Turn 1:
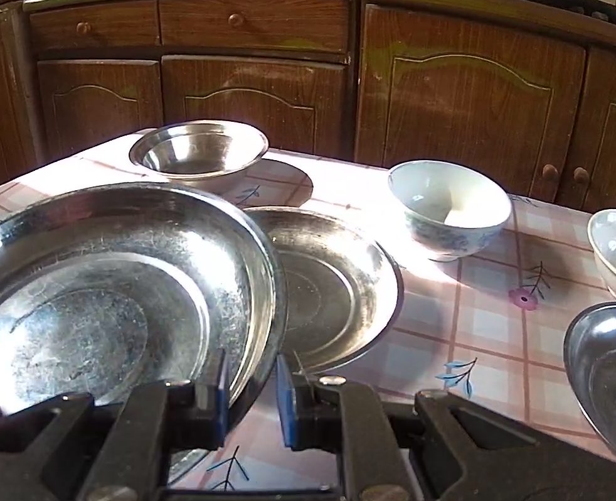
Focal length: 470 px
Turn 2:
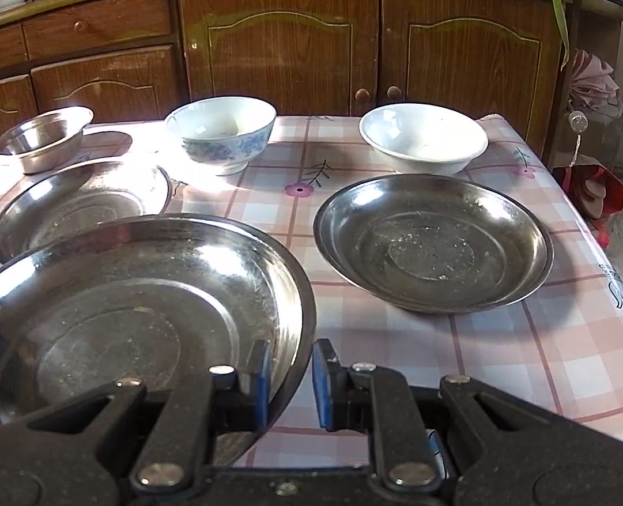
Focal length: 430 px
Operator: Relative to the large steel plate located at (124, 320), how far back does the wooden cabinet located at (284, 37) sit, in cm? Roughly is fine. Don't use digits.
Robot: Fifty-three centimetres
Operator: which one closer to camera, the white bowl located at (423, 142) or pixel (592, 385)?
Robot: Pixel (592, 385)
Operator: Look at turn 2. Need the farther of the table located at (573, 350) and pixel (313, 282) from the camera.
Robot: Pixel (313, 282)
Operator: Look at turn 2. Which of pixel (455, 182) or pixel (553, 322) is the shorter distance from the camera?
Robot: Pixel (553, 322)
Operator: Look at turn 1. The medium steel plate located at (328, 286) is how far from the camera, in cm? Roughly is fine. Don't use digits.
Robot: Forty-two centimetres
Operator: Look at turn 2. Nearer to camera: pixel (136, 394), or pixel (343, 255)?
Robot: Pixel (136, 394)
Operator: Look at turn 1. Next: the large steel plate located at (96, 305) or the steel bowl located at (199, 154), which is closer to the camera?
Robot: The large steel plate
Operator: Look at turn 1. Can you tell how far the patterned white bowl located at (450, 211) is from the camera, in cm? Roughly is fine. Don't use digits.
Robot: Fifty centimetres
